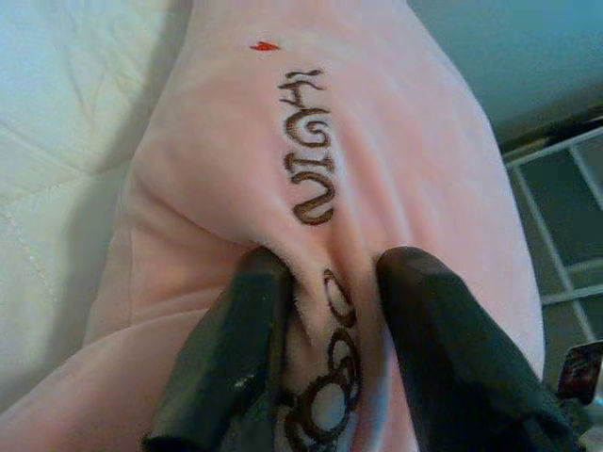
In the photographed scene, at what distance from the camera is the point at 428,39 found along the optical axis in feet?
0.795

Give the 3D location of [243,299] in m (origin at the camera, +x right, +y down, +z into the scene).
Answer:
(-0.011, 0.013, 0.070)

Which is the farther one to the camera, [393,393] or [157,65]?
[157,65]

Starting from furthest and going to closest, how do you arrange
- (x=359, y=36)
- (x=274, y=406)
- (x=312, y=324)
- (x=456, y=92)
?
(x=456, y=92)
(x=359, y=36)
(x=312, y=324)
(x=274, y=406)

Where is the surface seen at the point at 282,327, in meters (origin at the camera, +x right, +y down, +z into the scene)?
(-0.005, 0.020, 0.076)

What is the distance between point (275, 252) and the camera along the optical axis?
9.1 centimetres

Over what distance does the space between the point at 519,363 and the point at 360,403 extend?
0.121 feet

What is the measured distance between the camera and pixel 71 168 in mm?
170

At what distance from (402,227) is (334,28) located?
0.095 m

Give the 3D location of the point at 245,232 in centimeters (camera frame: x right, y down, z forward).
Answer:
(-1.5, 0.1, 9.5)

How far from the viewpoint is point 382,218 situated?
0.109m

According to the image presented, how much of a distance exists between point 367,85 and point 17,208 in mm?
140

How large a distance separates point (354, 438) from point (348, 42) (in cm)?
14.1

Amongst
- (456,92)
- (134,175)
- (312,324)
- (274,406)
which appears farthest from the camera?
(456,92)

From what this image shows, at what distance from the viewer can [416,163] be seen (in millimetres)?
140

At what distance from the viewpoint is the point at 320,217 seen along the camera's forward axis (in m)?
0.098

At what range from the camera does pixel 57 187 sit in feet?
0.532

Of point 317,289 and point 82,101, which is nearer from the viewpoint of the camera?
point 317,289

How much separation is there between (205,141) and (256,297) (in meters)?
0.057

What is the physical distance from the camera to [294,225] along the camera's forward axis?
9.5cm

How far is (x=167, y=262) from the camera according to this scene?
0.111m

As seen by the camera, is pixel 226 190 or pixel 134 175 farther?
pixel 134 175
